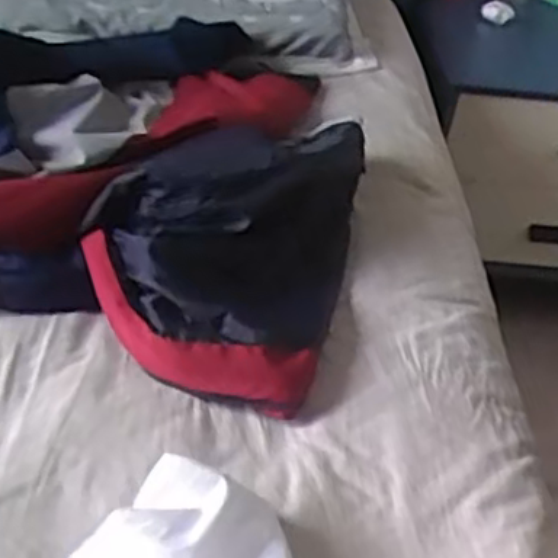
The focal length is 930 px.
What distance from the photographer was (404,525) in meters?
0.693

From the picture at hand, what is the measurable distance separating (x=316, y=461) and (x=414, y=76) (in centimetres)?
76.8

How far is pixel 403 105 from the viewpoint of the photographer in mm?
1240

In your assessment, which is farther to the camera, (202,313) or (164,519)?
(202,313)

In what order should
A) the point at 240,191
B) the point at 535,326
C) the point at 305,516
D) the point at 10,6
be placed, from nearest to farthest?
the point at 305,516 → the point at 240,191 → the point at 10,6 → the point at 535,326

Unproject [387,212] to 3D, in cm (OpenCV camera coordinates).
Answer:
(11.9, -7.3, 104.0)

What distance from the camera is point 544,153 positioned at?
1.476 m

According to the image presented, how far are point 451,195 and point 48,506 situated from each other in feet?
2.047

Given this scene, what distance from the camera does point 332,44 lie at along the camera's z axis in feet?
4.171

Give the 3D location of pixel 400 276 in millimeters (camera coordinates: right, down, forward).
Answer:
(119, -2, 930)

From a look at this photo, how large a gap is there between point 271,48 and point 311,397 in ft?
2.038

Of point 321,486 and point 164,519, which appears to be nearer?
point 164,519

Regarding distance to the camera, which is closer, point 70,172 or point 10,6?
point 70,172

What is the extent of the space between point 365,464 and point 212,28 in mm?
686

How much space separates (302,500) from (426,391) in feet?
0.548

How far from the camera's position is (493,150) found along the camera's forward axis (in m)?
1.458

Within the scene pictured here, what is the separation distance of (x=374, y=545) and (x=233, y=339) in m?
0.200

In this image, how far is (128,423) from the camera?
0.749 meters

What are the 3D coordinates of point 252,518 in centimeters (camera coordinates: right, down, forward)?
(-1.8, 16.0, 62.2)

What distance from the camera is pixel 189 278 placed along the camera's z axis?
0.803 metres

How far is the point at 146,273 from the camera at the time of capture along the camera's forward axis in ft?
2.623

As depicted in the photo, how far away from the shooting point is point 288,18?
126.5 centimetres

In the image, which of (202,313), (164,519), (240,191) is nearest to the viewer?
(164,519)
